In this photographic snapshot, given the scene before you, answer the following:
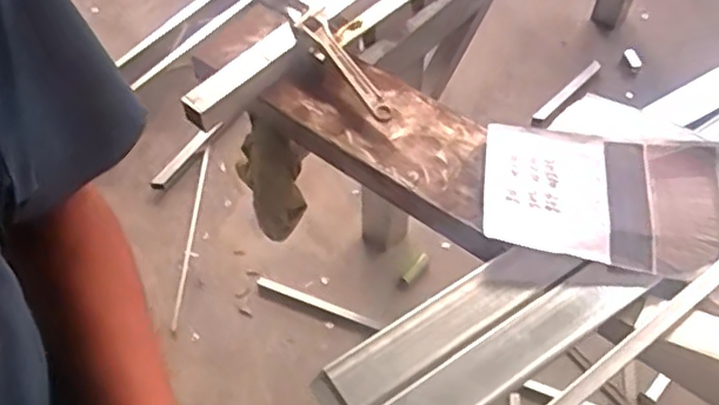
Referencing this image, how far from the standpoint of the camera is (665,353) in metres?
0.773

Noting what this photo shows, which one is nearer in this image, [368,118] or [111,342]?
[111,342]

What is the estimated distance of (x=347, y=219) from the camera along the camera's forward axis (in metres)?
1.749

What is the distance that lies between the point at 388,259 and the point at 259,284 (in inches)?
12.32

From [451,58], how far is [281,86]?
1.421 feet

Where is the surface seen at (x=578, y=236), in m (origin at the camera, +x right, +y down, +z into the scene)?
(0.250, 0.038, 0.811)

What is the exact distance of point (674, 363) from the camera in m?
0.773

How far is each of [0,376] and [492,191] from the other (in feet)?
2.114

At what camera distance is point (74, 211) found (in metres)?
0.477

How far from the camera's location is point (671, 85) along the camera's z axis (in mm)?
2073

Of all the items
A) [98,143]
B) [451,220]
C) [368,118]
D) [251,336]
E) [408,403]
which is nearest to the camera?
[98,143]

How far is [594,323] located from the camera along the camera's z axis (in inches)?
30.40

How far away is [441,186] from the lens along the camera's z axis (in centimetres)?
90.4

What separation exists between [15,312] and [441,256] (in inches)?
55.54

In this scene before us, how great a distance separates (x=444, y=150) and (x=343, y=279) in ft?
2.538

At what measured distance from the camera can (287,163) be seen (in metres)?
1.054

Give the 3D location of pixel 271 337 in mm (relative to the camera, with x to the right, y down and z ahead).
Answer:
(-198, 301, 1569)

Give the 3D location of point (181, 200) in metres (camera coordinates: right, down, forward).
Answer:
(-0.469, -0.005, 1.853)

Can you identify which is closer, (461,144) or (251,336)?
(461,144)

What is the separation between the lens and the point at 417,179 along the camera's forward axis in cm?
91.5

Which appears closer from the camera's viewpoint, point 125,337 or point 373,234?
point 125,337

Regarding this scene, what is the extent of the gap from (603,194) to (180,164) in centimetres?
130.4

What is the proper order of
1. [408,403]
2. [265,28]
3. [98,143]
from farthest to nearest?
1. [265,28]
2. [408,403]
3. [98,143]
